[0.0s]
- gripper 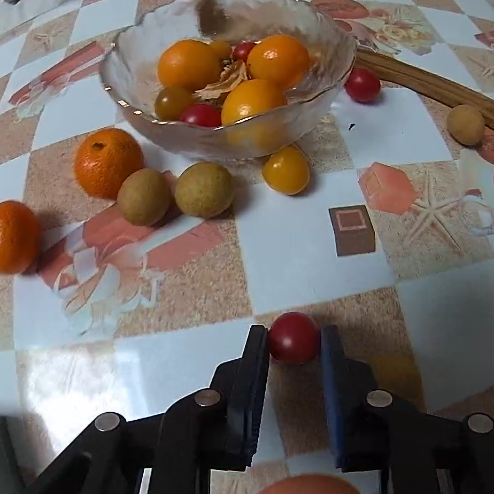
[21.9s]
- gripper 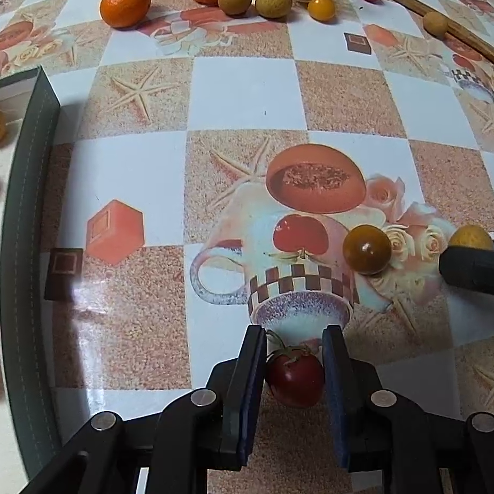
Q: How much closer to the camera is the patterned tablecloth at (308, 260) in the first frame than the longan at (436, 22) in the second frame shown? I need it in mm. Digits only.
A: 82
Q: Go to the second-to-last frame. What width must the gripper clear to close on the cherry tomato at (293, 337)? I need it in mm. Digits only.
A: 18
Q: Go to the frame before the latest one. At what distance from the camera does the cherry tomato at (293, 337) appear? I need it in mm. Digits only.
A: 114
